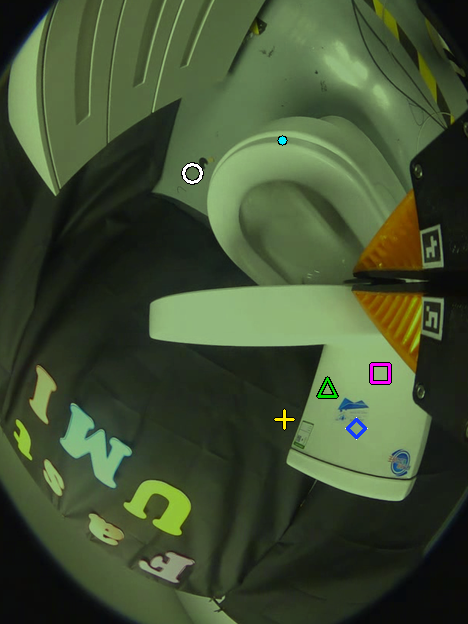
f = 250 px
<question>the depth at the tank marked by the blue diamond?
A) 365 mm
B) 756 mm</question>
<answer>A</answer>
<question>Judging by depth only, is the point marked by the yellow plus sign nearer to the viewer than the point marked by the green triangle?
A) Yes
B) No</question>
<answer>B</answer>
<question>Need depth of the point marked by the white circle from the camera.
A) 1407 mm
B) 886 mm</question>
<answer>B</answer>
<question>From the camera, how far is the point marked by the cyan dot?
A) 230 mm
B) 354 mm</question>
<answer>A</answer>
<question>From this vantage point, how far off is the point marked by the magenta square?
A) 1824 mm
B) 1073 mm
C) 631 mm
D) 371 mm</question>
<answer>D</answer>
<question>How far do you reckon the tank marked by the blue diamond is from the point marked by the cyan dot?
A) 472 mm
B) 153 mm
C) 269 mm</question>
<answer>A</answer>
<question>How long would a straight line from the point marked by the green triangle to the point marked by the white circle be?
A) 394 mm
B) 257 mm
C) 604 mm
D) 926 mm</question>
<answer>D</answer>
